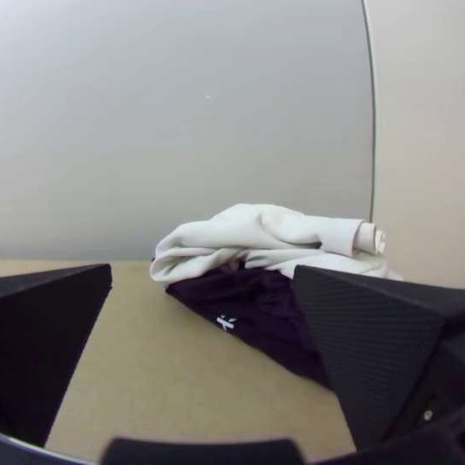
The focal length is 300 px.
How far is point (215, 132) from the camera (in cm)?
60.7
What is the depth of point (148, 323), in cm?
34.6
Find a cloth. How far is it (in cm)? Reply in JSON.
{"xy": [265, 236], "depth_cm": 30.5}
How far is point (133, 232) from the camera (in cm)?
60.3
